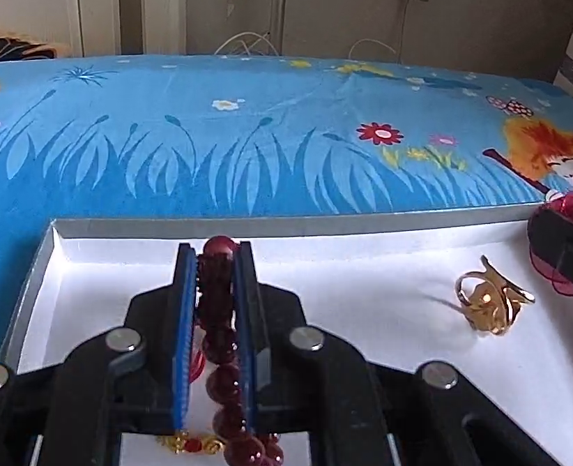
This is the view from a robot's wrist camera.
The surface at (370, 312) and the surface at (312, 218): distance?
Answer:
About 0.055 m
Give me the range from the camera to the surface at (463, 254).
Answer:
About 0.243 m
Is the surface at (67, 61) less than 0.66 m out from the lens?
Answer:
Yes
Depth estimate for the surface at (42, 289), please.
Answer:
About 0.169 m
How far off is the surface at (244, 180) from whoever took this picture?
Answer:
About 0.276 m
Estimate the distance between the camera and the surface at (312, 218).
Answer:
About 0.213 m
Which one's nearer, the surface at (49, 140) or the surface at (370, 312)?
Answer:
The surface at (370, 312)
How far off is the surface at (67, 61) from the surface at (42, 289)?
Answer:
About 0.281 m
